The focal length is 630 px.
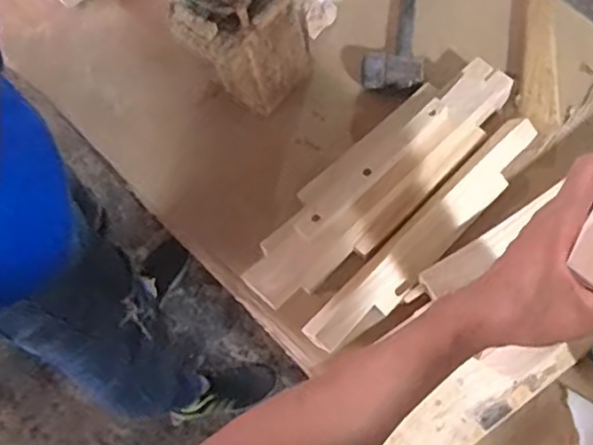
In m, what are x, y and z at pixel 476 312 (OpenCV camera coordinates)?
(0.119, 0.059, 0.397)

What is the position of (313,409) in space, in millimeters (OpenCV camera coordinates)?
(13, 127, 427)

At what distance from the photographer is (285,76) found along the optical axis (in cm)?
82.8

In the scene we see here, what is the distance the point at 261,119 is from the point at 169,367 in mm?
510

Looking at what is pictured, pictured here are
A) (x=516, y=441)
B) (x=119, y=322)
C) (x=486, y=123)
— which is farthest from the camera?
(x=119, y=322)

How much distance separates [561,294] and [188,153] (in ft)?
1.896

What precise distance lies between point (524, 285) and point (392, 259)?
0.328 meters

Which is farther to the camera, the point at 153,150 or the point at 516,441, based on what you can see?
the point at 153,150

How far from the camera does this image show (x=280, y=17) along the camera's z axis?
75.1 centimetres

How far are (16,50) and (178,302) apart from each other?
0.814 metres

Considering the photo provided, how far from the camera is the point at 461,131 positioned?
0.769m

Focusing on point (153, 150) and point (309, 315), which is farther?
point (153, 150)

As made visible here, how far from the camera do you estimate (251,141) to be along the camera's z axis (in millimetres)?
839

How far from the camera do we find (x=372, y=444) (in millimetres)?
429

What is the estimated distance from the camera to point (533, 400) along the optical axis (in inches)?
26.05

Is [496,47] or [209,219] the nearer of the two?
[209,219]

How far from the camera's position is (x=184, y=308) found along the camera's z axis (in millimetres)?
1613

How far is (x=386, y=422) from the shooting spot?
425 millimetres

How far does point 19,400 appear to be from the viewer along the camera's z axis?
158.2 centimetres

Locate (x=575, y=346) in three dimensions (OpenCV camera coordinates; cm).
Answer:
(30.9, 13.8, 64.5)

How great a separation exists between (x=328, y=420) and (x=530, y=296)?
0.523 ft

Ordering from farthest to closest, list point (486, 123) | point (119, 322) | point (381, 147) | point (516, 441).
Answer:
point (119, 322)
point (486, 123)
point (381, 147)
point (516, 441)

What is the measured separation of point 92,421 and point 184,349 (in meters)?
0.249
